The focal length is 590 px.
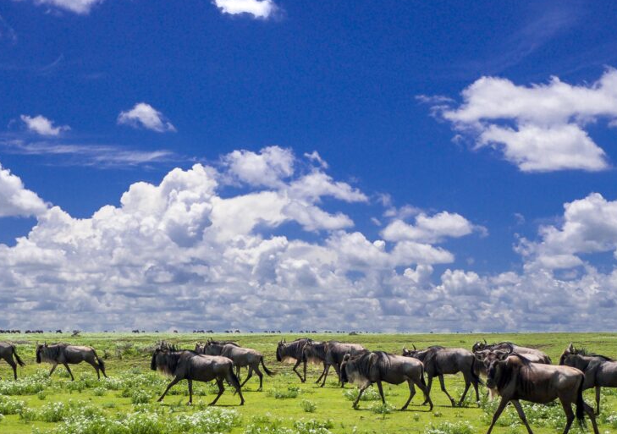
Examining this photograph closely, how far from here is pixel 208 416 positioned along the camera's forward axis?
20.4 meters

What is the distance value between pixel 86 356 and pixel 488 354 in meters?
27.6

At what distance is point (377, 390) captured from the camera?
107 ft

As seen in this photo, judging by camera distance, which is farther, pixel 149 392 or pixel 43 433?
pixel 149 392

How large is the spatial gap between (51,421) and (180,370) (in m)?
7.20

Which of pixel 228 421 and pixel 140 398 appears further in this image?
pixel 140 398

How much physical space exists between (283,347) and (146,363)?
1984 centimetres

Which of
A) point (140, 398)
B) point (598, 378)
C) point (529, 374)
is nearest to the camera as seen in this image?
point (529, 374)

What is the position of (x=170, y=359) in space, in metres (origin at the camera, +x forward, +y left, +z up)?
(28.70, 6.57, -6.90)

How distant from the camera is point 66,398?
28933 mm

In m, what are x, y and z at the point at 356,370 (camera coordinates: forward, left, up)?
(27.02, -2.25, -7.12)

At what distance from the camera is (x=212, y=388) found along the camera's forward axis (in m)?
32.3

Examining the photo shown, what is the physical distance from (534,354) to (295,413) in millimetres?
11915

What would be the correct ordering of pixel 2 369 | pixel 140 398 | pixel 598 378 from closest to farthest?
1. pixel 598 378
2. pixel 140 398
3. pixel 2 369

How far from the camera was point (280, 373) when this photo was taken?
159 ft

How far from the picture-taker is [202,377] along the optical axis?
2746 centimetres

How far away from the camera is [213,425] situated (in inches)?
753

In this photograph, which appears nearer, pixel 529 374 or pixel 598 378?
pixel 529 374

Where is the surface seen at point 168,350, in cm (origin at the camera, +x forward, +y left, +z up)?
(3041, 708, -683)

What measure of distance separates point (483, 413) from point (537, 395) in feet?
24.0

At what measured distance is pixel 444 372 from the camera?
2889cm

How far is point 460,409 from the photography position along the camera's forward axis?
25639mm

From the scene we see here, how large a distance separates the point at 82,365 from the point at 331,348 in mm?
26764
